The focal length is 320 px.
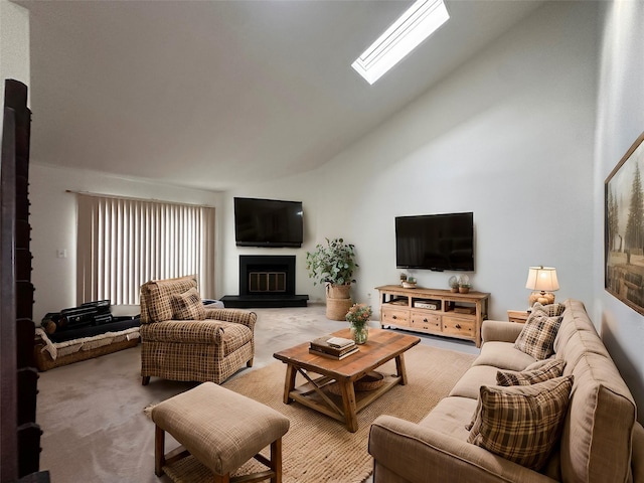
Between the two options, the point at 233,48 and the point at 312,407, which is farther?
the point at 233,48

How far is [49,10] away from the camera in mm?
2100

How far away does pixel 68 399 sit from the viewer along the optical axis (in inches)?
103

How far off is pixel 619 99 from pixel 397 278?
3508 mm

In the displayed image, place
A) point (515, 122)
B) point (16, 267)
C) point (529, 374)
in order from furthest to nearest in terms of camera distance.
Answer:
1. point (515, 122)
2. point (529, 374)
3. point (16, 267)

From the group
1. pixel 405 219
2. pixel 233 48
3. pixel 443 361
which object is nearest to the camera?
pixel 233 48

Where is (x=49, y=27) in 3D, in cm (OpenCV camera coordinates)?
(-188, -148, 221)

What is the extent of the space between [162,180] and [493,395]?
18.0 ft

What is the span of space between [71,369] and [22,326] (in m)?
2.89

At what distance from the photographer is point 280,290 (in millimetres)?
6516

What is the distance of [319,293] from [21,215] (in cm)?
555

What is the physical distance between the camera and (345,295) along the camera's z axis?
5453mm

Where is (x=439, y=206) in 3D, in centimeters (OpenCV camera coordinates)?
(175, -52, 475)

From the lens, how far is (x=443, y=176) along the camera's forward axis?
4719 millimetres

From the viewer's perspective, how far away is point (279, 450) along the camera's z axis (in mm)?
1643

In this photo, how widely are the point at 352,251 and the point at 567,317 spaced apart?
12.4ft

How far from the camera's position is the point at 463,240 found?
445cm

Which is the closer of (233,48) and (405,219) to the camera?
(233,48)

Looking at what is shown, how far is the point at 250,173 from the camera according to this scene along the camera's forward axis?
5.79 metres

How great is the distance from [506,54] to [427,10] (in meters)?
1.31

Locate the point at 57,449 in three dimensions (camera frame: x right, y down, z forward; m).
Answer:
(-1.65, 1.30, 1.99)

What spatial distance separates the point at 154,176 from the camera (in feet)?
16.3

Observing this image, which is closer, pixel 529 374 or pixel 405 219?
pixel 529 374
